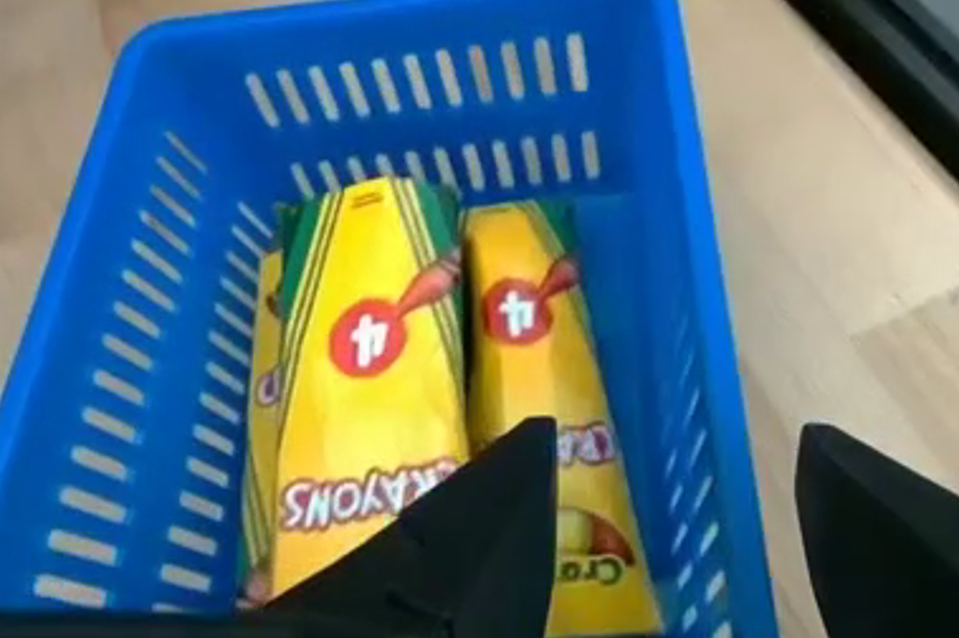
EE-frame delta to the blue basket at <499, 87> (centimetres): 3.2 to the left / 3.9 up / 10.0 forward
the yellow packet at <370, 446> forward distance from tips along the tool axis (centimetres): 2.8
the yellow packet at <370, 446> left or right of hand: left
